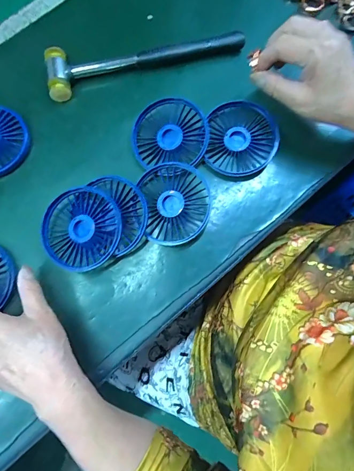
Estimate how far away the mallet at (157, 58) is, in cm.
37.3
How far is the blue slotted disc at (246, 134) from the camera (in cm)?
34.7
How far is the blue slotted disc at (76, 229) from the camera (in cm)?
32.3
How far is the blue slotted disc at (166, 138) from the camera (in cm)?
34.7
